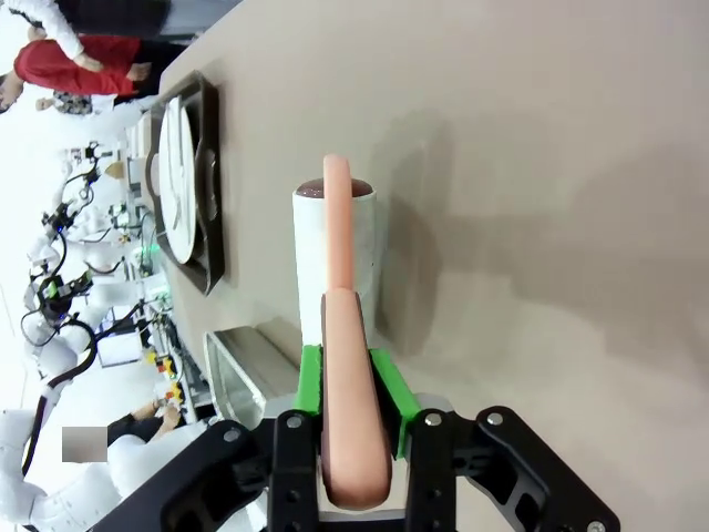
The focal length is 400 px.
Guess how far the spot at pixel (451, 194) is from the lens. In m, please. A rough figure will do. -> 0.20
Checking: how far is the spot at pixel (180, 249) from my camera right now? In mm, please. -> 622
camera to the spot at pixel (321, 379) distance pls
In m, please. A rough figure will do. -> 0.13
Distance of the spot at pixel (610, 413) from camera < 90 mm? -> no
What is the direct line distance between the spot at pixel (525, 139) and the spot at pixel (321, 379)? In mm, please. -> 128
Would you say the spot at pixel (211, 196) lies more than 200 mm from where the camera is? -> yes
